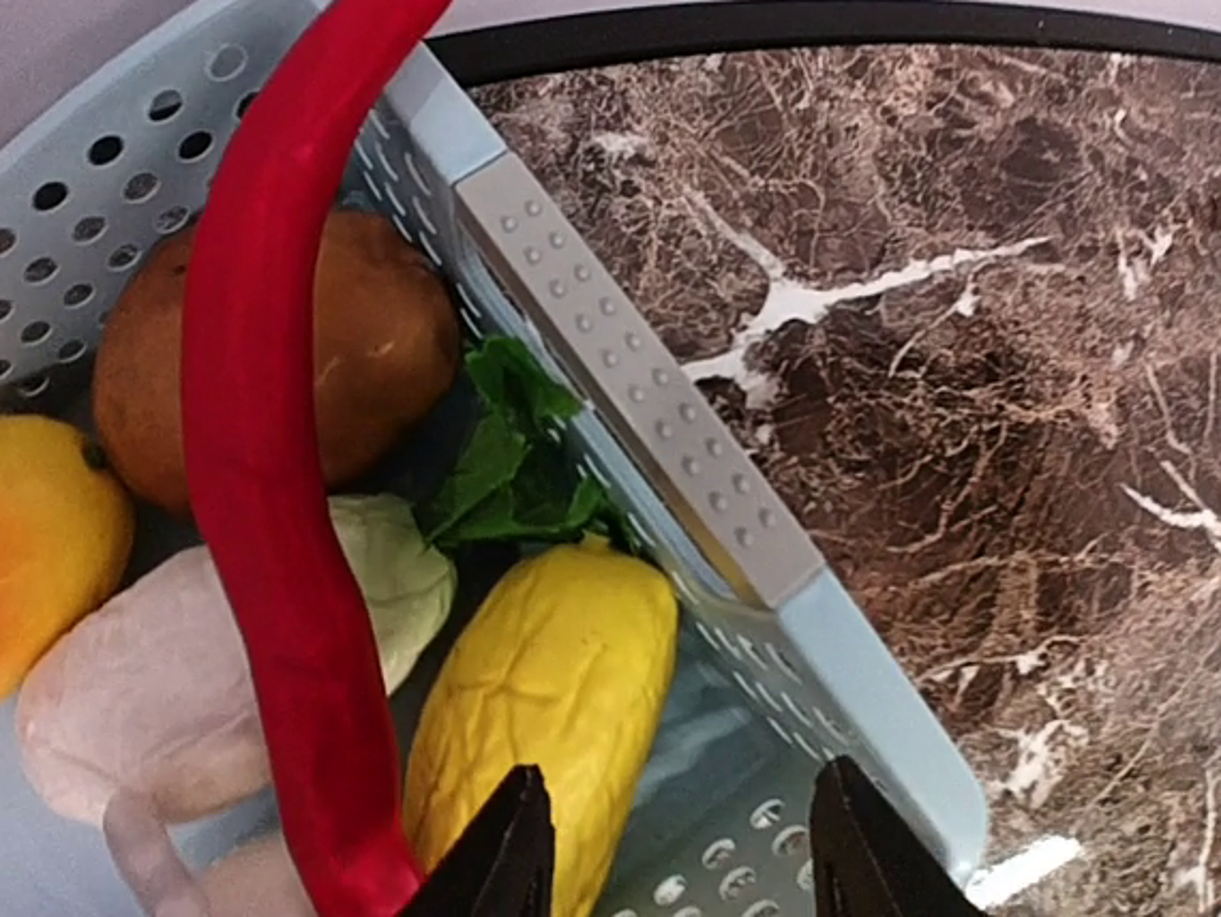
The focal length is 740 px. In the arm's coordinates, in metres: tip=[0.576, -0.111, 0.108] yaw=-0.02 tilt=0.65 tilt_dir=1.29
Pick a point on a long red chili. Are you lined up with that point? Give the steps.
Long red chili: at (260, 498)
Spot straight below the gripper: (643, 731)
Gap right in the image ≈ -0.059 m
Gap up in the image ≈ 0.041 m
Image right, in the arm's axes = (cos(yaw), sin(yaw)) = (cos(-0.02), sin(-0.02)) = (1.000, -0.020)
Image up, in the arm's axes = (-sin(yaw), cos(yaw)) = (0.020, 1.000)
Move = gap right * image right + gap up * image up = -0.059 * (1.000, -0.020) + 0.041 * (0.020, 1.000) = (-0.058, 0.042) m
Goal = tip + move = (0.576, -0.111) + (-0.058, 0.042) = (0.518, -0.069) m
Length of the move = sqrt((-0.058)^2 + 0.042^2) = 0.072 m
Lined up (within 0.02 m)? 0.072 >= 0.02, so no
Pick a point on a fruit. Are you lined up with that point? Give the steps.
Fruit: at (553, 682)
Spot straight below the gripper: (643, 731)
Gap right in the image ≈ -0.017 m
Gap up in the image ≈ 0.011 m
Image right, in the arm's axes = (cos(yaw), sin(yaw)) = (cos(-0.02), sin(-0.02)) = (1.000, -0.020)
Image up, in the arm's axes = (-sin(yaw), cos(yaw)) = (0.020, 1.000)
Move = gap right * image right + gap up * image up = -0.017 * (1.000, -0.020) + 0.011 * (0.020, 1.000) = (-0.017, 0.011) m
Goal = tip + move = (0.576, -0.111) + (-0.017, 0.011) = (0.559, -0.100) m
Length of the move = sqrt((-0.017)^2 + 0.011^2) = 0.02025 m
Lined up (within 0.02 m)? 0.02025 >= 0.02, so no
